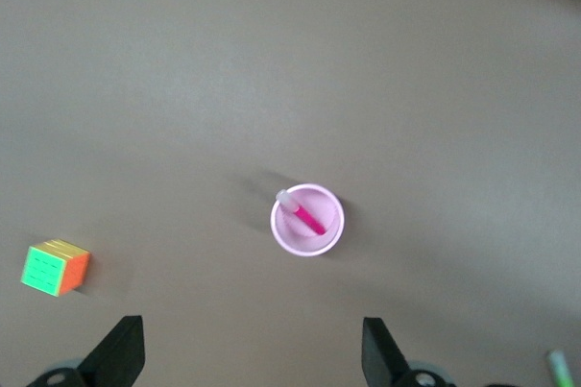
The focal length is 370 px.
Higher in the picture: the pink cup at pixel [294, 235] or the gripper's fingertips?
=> the pink cup at pixel [294, 235]
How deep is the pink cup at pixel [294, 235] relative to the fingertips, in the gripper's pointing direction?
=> ~14.5 in
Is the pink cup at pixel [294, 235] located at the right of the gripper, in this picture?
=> yes
